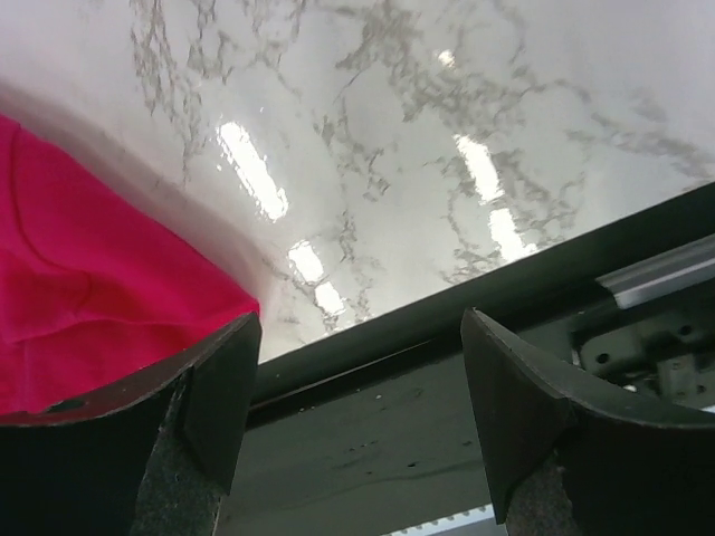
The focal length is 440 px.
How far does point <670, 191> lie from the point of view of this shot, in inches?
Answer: 7.6
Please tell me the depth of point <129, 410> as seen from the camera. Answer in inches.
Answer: 2.8
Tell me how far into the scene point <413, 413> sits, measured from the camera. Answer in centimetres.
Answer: 24.5
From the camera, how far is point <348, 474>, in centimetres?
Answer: 26.4
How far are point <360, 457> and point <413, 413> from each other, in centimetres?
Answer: 4.5
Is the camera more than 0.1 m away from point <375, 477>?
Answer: yes
